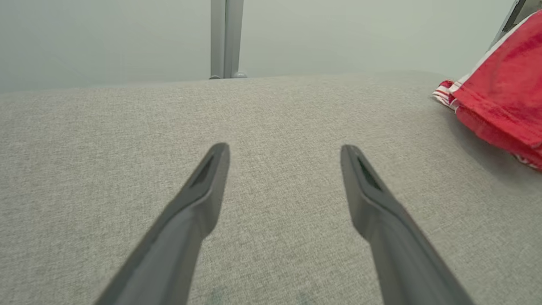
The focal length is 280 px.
Question: distance from camera to the spot at 229,54?
Answer: 66.3 cm.

Question: how far away is the spot at 140,102 from the camera in this shot
Answer: 29.6 cm.

Question: Which lies at a shorter distance from the camera: the spot at 46,46 or the spot at 342,125?
Answer: The spot at 342,125.

Question: Determine whether the spot at 261,219 or the spot at 271,28 is closer to the camera.
Answer: The spot at 261,219.

Question: What's the straight distance from the spot at 271,28 over to the spot at 261,219?
Answer: 58.7 cm.

Question: What distance separates the spot at 412,159 from the camera?
Answer: 27.1 cm.

